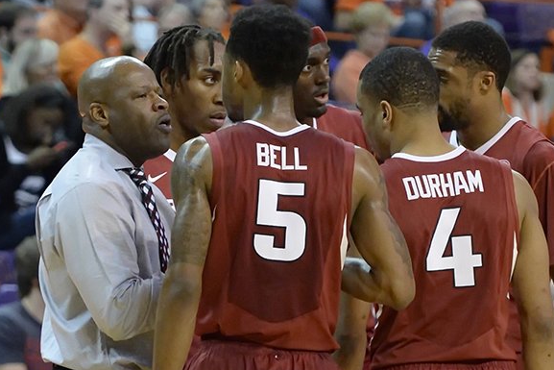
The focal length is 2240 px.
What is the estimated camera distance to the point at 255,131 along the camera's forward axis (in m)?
6.86

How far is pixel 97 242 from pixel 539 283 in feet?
5.22

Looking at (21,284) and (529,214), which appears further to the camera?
(21,284)

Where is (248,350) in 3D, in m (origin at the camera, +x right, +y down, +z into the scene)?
(-0.09, 0.51, 6.87)

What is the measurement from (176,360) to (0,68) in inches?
378

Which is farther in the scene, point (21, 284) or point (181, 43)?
point (21, 284)

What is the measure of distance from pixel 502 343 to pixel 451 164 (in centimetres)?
67

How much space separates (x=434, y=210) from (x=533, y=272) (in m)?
0.50

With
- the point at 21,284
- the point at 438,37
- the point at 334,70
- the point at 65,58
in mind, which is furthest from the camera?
the point at 334,70

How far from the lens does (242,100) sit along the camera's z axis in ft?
23.2

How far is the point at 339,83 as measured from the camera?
18.4 m

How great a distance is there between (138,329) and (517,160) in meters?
2.18

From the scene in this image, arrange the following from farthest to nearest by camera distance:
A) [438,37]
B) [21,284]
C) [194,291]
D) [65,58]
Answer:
[65,58], [21,284], [438,37], [194,291]

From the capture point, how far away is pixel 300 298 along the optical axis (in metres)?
6.87

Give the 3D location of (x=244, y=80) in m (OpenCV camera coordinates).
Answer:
(-0.10, -0.33, 7.00)

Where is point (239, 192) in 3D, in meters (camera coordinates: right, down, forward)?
(-0.11, 0.02, 6.73)

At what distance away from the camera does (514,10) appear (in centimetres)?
2280

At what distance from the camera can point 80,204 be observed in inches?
285

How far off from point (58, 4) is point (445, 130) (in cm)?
888

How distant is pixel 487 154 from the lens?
8898 mm

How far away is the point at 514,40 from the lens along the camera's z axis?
890 inches

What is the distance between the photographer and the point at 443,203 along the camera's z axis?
7.43 meters

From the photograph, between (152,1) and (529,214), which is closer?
(529,214)
